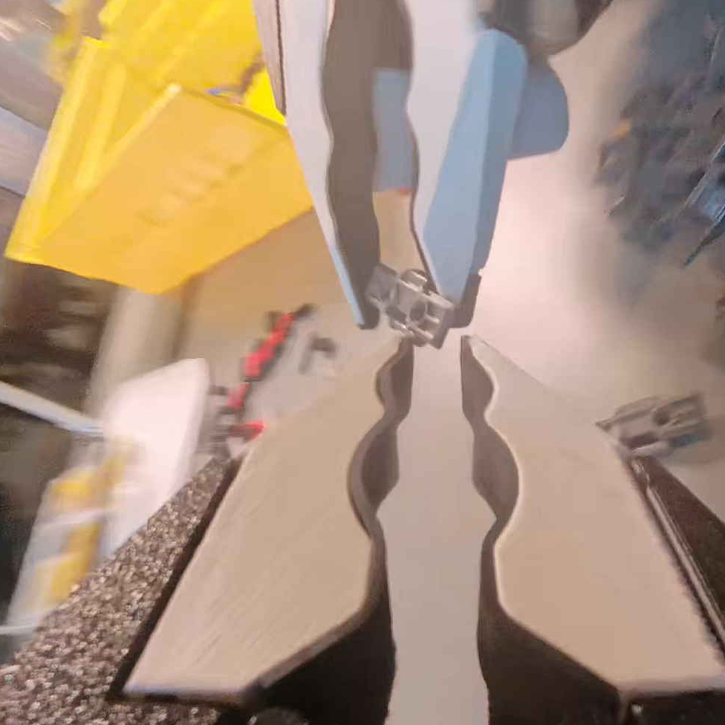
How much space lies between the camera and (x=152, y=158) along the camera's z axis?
350mm

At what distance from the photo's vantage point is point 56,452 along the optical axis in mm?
2726

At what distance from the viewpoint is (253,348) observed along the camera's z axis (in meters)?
0.376

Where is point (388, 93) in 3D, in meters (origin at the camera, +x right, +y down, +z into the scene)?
(0.010, -0.078, 0.182)

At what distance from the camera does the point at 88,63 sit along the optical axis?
22.00 inches

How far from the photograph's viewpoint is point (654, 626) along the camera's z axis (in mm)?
64

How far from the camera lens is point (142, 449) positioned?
45.1 cm

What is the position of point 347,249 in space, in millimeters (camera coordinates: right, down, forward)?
(-2, -30, 171)

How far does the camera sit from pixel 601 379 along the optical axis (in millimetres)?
188

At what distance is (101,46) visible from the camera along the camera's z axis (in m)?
0.566

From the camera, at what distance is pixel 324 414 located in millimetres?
108

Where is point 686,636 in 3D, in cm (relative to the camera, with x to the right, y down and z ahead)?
(3.8, 3.2, 6.2)
